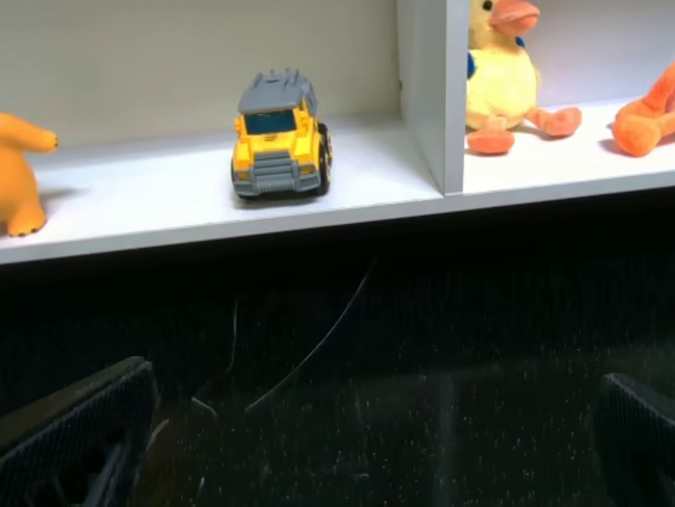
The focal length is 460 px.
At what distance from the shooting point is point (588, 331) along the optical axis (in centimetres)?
30.3

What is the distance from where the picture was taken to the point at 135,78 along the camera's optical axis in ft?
1.404

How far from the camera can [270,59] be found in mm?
422

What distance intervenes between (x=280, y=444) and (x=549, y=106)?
376mm

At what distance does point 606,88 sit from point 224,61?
1.169 feet

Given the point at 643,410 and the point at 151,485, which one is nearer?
the point at 643,410

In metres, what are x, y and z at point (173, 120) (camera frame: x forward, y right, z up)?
(0.451, -0.160, 0.131)

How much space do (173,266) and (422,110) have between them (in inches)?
10.44

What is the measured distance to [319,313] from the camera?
354mm

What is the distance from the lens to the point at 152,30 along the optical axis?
40.5 cm

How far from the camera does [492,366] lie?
0.948 feet

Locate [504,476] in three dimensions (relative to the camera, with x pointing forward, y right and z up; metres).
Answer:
(0.228, 0.085, -0.114)

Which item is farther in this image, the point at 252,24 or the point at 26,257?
the point at 252,24

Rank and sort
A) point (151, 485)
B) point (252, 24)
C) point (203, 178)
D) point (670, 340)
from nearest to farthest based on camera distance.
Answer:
1. point (151, 485)
2. point (670, 340)
3. point (203, 178)
4. point (252, 24)

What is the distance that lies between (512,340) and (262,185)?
0.645ft

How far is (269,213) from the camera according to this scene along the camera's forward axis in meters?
0.307

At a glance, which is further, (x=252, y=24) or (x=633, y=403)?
(x=252, y=24)

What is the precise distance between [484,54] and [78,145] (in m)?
0.394

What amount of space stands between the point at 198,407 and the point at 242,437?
0.133ft

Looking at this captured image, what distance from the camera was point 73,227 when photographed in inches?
12.45

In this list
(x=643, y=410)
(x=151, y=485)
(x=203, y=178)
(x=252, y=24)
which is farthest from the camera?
(x=252, y=24)

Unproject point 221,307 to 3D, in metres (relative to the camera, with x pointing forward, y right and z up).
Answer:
(0.375, -0.094, -0.044)

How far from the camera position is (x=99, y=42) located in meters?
0.410
